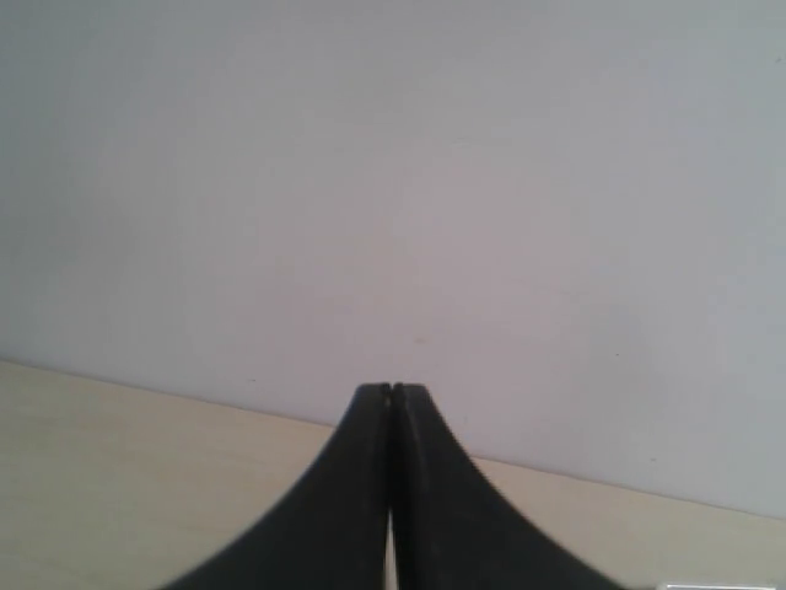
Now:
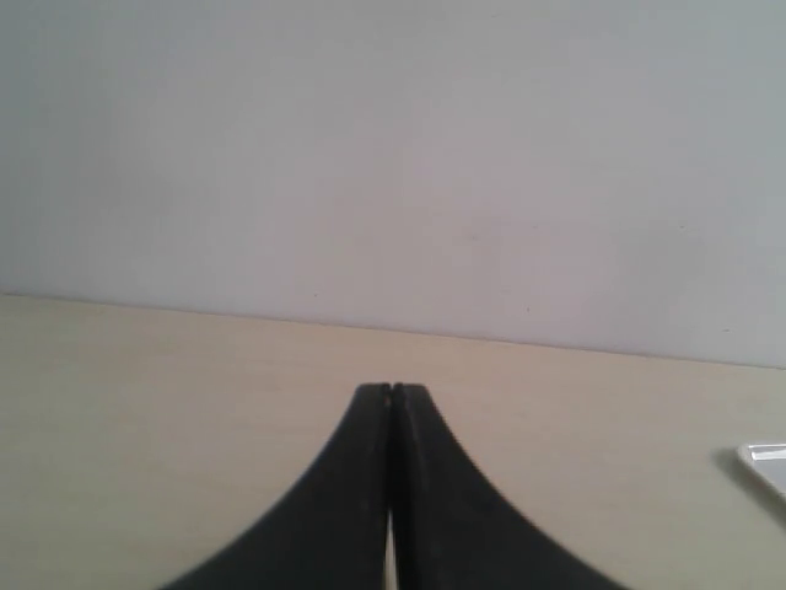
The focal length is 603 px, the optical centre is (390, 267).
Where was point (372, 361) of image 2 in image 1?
[304, 458]
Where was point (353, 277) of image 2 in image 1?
[295, 366]
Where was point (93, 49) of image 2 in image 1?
[68, 114]
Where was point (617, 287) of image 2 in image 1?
[553, 405]
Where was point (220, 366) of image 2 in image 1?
[142, 449]
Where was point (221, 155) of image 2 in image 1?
[180, 230]
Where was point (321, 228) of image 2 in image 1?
[270, 313]
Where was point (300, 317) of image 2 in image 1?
[235, 402]
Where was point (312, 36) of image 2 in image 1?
[288, 132]
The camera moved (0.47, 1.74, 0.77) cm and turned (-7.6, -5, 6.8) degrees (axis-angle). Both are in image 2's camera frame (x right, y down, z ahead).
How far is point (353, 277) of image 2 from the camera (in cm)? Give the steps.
In image 1: (295, 366)
Lens distortion: small
With the camera's turn undone = (295, 366) rotated by (7.6, 5, -6.8) degrees = (357, 292)
Parallax in y = 292 − 277 = 15 px
Pixels from centre = 292 − 267 = 25 px
Depth = (focal length × move down − pixels from centre × move ahead) / parallax = (603 × 1.74 − 25 × 0.77) / 15 = (1049.22 − 19.25) / 15 = 1029.97 / 15 = 68.7 cm
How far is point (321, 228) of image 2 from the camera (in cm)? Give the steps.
In image 1: (270, 313)
Lens distortion: small
With the camera's turn undone = (270, 313) rotated by (7.6, 5, -6.8) degrees = (326, 244)
Parallax in y = 244 − 228 = 16 px
Pixels from centre = 244 − 267 = -23 px
Depth = (focal length × move down − pixels from centre × move ahead) / parallax = (603 × 1.74 − (-23) × 0.77) / 16 = (1049.22 − (-17.71)) / 16 = 1066.93 / 16 = 66.7 cm
